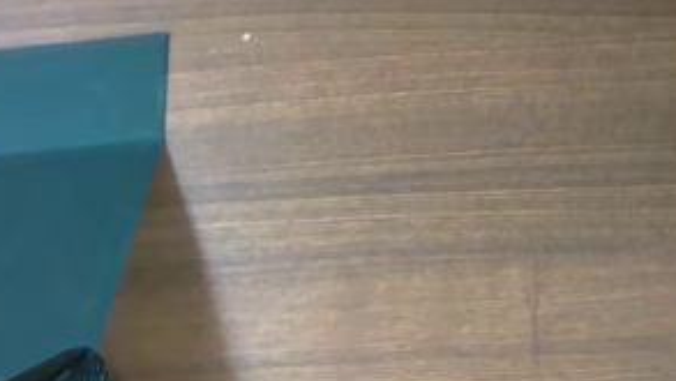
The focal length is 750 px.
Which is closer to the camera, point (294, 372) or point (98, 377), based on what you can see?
point (98, 377)

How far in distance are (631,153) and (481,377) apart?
0.543 feet

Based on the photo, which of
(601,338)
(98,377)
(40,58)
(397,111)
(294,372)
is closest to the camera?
(98,377)

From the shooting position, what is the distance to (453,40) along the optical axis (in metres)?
0.495

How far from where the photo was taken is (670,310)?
16.58 inches

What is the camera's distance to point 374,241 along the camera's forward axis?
465 mm

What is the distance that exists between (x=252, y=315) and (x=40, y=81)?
0.717 ft

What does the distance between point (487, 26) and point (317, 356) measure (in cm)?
23.7

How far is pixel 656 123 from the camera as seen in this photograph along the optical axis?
45.4cm

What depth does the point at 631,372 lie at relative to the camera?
0.416 m

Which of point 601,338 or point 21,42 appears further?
point 21,42

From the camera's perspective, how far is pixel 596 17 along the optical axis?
1.578ft

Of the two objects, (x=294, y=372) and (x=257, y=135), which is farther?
(x=257, y=135)

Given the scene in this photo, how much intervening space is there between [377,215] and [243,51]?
0.148 metres

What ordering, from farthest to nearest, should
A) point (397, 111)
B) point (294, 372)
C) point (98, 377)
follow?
point (397, 111)
point (294, 372)
point (98, 377)

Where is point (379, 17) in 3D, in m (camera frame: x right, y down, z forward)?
(0.029, -0.118, 0.508)

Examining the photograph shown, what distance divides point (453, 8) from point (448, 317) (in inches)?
8.18

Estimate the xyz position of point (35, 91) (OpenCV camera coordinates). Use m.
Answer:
(-0.196, -0.068, 0.535)

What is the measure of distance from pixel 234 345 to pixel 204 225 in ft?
0.249

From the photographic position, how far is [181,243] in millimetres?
487

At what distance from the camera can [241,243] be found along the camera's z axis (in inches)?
18.89

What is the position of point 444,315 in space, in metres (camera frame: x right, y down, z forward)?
(0.064, 0.073, 0.445)

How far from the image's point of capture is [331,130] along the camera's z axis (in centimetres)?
49.1
